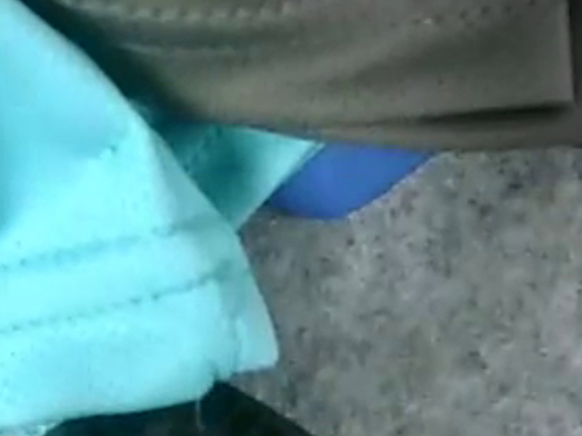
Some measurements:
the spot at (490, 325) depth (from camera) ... 0.139 m
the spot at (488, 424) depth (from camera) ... 0.138 m
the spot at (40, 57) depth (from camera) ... 0.097 m
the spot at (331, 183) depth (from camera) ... 0.126 m
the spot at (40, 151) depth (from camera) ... 0.098 m
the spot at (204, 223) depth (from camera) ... 0.098 m
